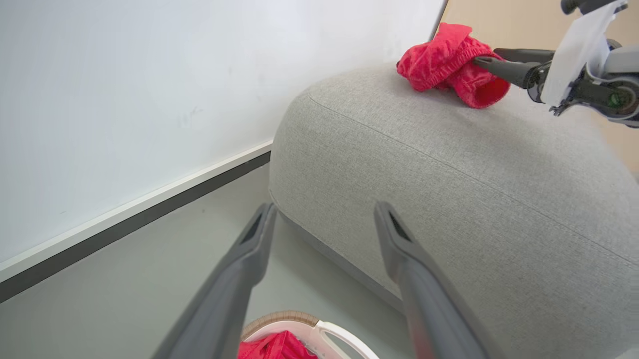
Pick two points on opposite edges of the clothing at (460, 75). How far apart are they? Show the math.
True size ≈ 13.2 cm
Edge pixels: (426, 42), (490, 105)
Apparent size = √((490 - 426)² + (105 - 42)²) = 90 px
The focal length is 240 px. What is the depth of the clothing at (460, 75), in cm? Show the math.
Depth = focal length · true size / apparent size = 240 · 13.2 / 90 = 35.2 cm
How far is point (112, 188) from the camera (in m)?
0.435
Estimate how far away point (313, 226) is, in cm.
43.8
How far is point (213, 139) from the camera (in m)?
0.568
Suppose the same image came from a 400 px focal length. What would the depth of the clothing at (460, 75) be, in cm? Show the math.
Depth = focal length · true size / apparent size = 400 · 13.2 / 90 = 58.7 cm
